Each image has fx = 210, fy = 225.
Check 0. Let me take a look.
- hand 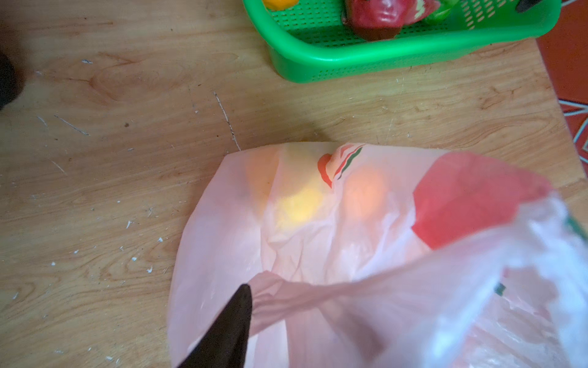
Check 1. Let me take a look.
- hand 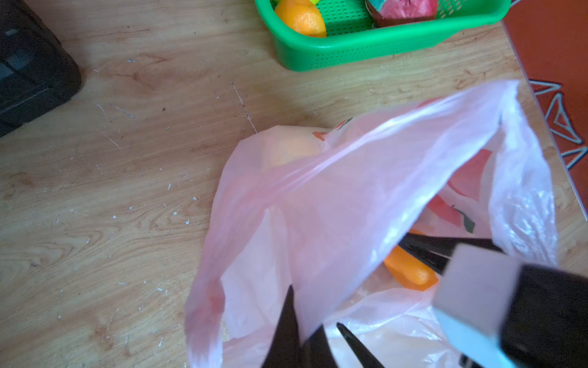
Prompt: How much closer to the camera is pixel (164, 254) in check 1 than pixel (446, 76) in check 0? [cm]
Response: 7.4 cm

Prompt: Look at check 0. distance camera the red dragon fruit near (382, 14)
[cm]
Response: 24.0 cm

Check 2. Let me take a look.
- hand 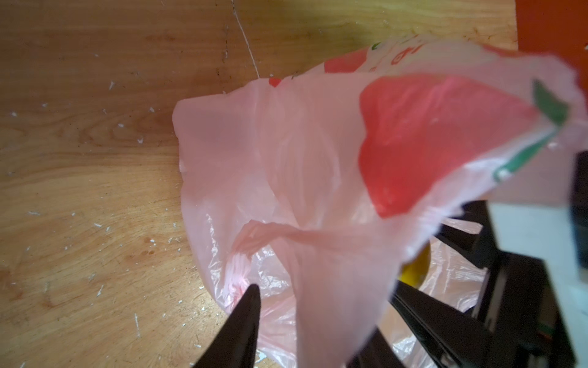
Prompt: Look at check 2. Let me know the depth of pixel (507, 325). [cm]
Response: 10.3 cm

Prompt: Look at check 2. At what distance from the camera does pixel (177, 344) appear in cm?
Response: 20.3 cm

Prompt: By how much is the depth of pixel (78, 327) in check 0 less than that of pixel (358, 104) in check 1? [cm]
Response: 14.5 cm

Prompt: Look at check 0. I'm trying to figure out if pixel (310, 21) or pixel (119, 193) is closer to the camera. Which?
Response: pixel (119, 193)

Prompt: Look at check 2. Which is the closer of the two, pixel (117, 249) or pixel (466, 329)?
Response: pixel (466, 329)

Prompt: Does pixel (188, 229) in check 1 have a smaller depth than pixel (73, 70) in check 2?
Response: no

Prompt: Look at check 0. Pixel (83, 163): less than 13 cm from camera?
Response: no

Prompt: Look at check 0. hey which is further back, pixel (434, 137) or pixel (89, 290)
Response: pixel (434, 137)

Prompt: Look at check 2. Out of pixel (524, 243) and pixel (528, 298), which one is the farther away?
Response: pixel (528, 298)

